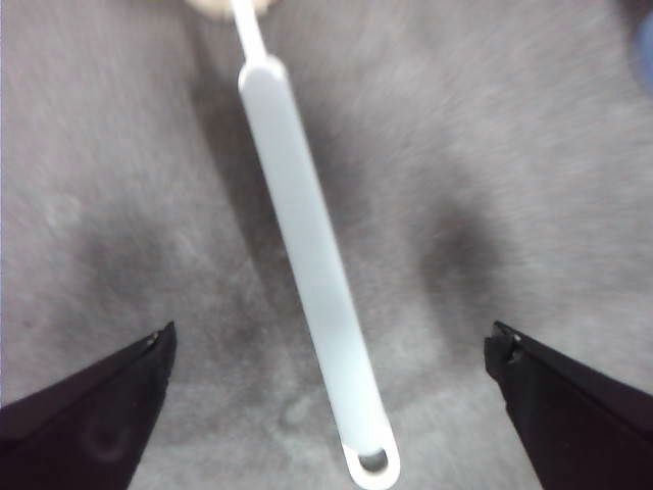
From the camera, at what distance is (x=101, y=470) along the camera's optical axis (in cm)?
9.6

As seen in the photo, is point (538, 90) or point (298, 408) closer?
point (298, 408)

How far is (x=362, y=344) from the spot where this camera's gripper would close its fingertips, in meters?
0.05

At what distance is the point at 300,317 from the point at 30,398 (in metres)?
0.11

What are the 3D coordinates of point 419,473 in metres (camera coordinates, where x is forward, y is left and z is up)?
(0.178, -0.033, -0.087)

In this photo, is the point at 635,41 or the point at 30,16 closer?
the point at 30,16

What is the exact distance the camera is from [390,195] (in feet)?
0.66

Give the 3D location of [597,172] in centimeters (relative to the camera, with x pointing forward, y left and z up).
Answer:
(20.9, -11.8, 3.3)

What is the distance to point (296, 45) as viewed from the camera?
0.694 ft

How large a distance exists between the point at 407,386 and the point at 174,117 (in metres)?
0.15

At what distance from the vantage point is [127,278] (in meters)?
0.18

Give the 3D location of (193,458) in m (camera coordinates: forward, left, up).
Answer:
(0.173, 0.052, -0.079)

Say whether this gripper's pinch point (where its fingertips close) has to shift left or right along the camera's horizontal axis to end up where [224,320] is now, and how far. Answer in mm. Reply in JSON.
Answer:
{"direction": "left", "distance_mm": 43}

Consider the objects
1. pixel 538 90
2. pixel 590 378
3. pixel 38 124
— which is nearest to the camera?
pixel 590 378

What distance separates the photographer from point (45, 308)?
18.0 cm

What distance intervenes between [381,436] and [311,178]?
9.9 cm

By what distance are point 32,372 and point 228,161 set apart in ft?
0.36

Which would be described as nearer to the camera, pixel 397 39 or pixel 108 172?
pixel 108 172

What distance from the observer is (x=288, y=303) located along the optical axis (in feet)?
0.61

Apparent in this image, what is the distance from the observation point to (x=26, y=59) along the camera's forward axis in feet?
0.66

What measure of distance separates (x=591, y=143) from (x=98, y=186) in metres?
0.22

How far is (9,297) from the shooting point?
7.07 inches

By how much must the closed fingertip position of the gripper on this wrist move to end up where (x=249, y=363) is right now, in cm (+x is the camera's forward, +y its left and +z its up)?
(4.9, 3.3, -1.9)

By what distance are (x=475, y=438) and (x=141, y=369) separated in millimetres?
133

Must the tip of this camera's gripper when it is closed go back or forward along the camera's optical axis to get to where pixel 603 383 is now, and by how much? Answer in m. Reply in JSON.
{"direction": "back", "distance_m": 0.038}

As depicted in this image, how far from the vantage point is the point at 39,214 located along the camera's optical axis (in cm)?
18.7

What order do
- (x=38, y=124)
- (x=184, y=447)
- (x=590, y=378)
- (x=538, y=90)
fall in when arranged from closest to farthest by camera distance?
(x=590, y=378) → (x=184, y=447) → (x=38, y=124) → (x=538, y=90)
